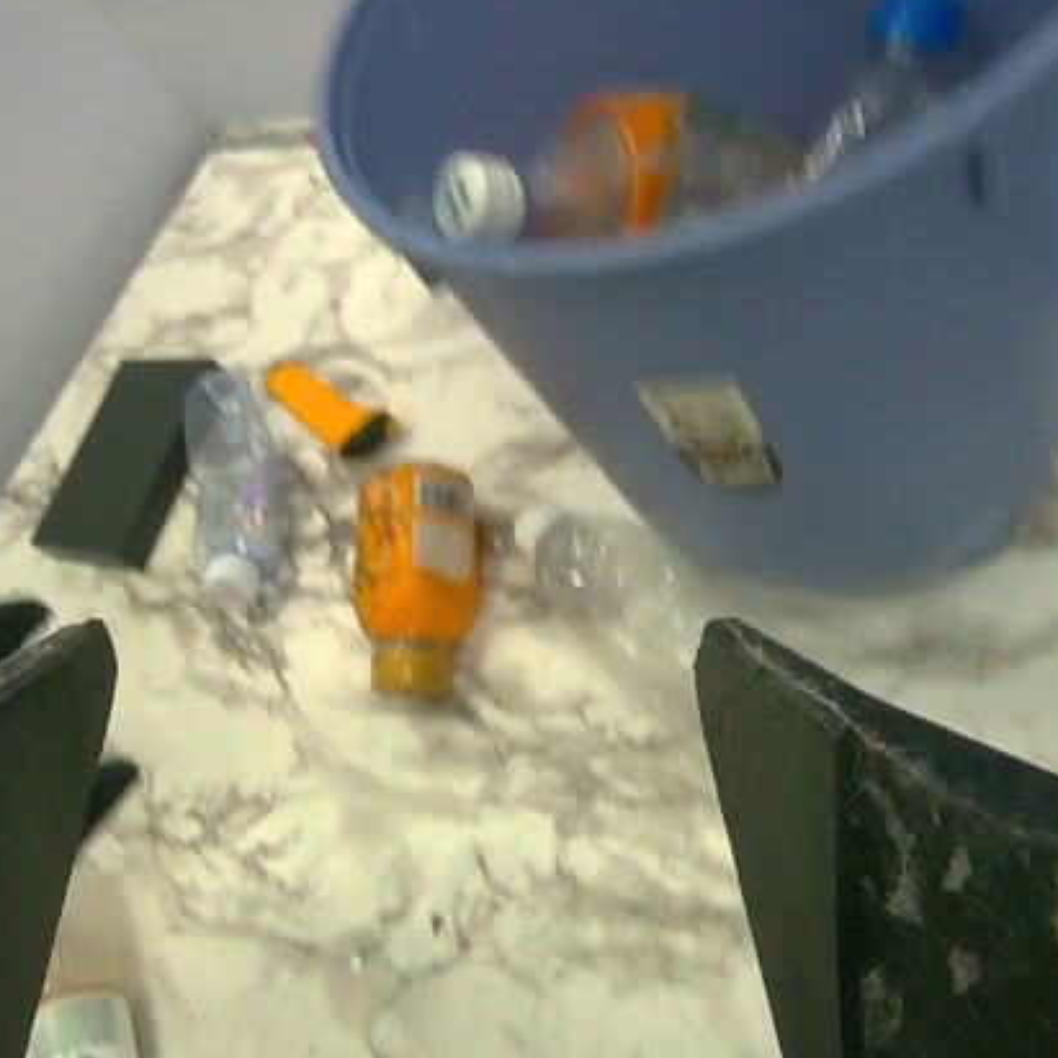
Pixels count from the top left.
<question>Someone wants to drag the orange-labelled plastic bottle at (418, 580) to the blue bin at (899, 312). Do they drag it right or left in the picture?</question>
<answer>right</answer>
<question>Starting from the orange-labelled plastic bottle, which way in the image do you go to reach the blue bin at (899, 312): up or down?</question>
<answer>up</answer>
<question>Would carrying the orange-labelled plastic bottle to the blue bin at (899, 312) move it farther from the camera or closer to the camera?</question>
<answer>closer</answer>
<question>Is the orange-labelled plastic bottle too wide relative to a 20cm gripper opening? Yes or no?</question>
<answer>No.</answer>
